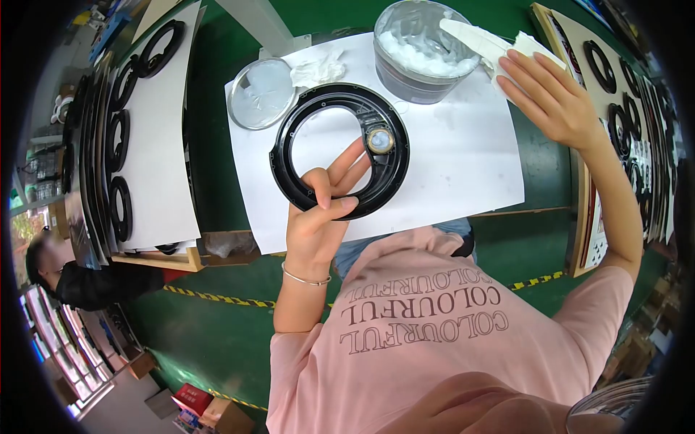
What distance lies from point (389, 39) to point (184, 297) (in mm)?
2026

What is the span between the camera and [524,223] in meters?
1.067

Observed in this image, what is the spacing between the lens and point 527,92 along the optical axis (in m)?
0.138

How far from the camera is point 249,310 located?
1.269 m

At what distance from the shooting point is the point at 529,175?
0.957 ft

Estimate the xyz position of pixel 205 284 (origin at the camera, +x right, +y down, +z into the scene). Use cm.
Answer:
(-104.0, 48.0, 127.0)

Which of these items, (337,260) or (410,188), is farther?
(337,260)

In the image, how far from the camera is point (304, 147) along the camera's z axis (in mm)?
324

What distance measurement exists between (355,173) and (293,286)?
0.168m

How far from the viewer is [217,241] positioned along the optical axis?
0.871 metres

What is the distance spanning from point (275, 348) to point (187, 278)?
150.6cm

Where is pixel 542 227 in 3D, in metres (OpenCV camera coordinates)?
(1.201, 0.067, 1.027)

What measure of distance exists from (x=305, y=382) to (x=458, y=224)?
424 millimetres

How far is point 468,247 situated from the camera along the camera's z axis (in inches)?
15.80

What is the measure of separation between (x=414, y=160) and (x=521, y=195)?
0.203m

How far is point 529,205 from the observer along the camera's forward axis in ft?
0.995

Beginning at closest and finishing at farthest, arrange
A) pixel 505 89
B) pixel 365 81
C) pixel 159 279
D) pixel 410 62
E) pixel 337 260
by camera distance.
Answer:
pixel 505 89, pixel 410 62, pixel 365 81, pixel 337 260, pixel 159 279

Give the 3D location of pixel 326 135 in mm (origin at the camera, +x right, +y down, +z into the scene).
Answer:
(-39, -123, 319)

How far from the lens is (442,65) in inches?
7.61

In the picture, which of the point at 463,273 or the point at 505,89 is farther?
the point at 463,273

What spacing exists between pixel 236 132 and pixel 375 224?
0.283 m

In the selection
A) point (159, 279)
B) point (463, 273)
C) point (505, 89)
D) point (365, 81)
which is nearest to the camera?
point (505, 89)
